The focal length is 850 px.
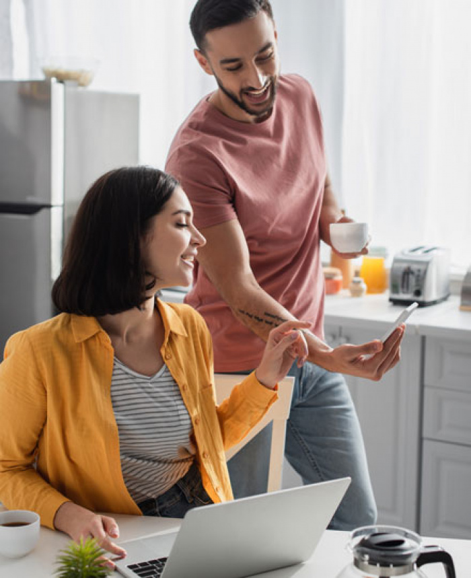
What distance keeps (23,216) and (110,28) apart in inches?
41.8

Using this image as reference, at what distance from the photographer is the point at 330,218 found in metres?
2.05

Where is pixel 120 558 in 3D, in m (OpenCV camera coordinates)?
(-0.16, 0.38, 1.20)

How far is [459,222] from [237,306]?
151cm

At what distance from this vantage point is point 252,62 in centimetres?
181

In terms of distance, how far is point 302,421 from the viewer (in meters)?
1.95

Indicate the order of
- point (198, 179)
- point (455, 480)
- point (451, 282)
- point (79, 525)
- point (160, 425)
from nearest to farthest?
point (79, 525) < point (160, 425) < point (198, 179) < point (455, 480) < point (451, 282)

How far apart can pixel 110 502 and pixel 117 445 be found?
0.10 meters

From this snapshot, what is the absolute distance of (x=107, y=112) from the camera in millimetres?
3236

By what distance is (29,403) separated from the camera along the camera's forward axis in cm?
141

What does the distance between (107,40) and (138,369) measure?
2.51 metres

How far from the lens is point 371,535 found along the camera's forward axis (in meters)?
0.93

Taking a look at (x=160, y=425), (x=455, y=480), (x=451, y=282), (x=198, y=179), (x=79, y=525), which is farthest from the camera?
(x=451, y=282)

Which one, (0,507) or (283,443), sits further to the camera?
(283,443)

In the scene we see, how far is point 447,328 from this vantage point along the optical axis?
2.48m

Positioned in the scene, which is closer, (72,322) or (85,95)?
(72,322)

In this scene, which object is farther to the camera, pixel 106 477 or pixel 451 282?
pixel 451 282

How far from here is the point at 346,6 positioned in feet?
10.3

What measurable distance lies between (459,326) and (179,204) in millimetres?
1210

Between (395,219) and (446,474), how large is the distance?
1.01 m

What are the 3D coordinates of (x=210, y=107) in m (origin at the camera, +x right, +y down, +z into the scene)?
(-0.06, -0.41, 1.93)

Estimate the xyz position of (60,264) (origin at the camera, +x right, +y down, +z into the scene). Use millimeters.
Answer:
(-643, -89, 3121)

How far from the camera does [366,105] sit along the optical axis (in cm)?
317
